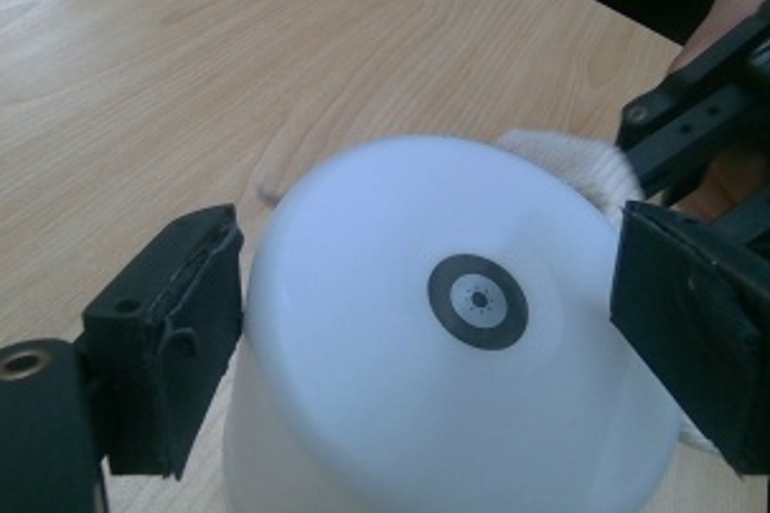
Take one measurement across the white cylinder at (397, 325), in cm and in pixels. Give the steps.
True size ≈ 6.5 cm
Endpoints: (247, 325), (611, 325)
Size in the image = 611 - 247 = 364 px
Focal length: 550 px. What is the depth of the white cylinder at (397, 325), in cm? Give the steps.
Depth = focal length * true size / size in the image = 550 * 6.5 / 364 = 9.8 cm
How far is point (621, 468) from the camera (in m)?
0.09
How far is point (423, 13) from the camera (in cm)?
36.7
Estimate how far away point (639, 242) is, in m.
0.08
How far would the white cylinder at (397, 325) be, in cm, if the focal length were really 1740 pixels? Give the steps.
Depth = focal length * true size / size in the image = 1740 * 6.5 / 364 = 31.1 cm
